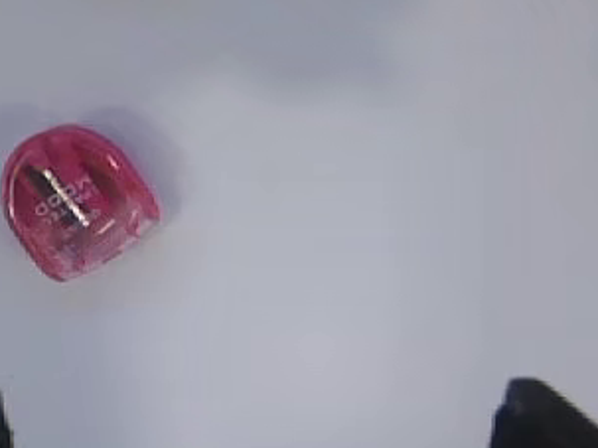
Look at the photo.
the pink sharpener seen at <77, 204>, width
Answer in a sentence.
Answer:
The pink sharpener seen at <77, 204> has a width of 37 millimetres.
